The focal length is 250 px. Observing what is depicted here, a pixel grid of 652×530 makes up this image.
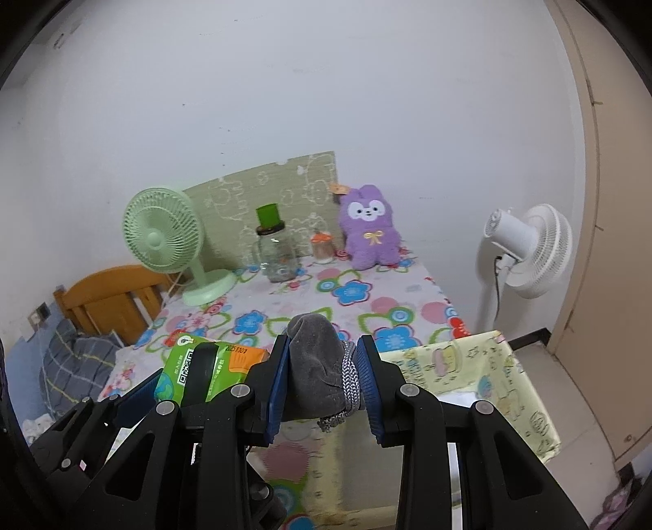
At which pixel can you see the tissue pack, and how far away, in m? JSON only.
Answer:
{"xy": [225, 371], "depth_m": 0.121}

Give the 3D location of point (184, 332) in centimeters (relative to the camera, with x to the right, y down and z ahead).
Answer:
(-31.4, 11.9, 49.4)

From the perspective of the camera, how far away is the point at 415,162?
0.61 meters

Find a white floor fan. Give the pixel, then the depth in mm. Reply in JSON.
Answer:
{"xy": [529, 248], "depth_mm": 512}

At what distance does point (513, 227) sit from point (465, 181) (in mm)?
205

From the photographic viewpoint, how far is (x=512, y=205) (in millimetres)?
647

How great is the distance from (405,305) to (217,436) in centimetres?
42.9

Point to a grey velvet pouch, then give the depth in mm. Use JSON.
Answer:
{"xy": [313, 367], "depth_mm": 108}

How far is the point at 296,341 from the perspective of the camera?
109 millimetres

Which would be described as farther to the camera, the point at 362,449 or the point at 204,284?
the point at 204,284

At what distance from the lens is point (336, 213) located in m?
0.68

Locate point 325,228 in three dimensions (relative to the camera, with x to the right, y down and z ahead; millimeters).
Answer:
(5, -143, 699)

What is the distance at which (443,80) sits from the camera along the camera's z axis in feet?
1.57

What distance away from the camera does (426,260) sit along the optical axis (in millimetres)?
746

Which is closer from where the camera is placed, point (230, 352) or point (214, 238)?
point (230, 352)

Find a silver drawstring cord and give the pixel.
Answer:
(349, 387)

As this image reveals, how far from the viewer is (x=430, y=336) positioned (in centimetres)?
36.2

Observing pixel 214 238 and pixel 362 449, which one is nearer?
pixel 362 449

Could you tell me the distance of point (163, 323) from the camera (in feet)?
1.78

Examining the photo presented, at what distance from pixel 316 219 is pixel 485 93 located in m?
0.68

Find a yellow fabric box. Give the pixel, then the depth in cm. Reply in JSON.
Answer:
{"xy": [468, 375], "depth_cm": 23.4}

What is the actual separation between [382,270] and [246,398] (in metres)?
0.53
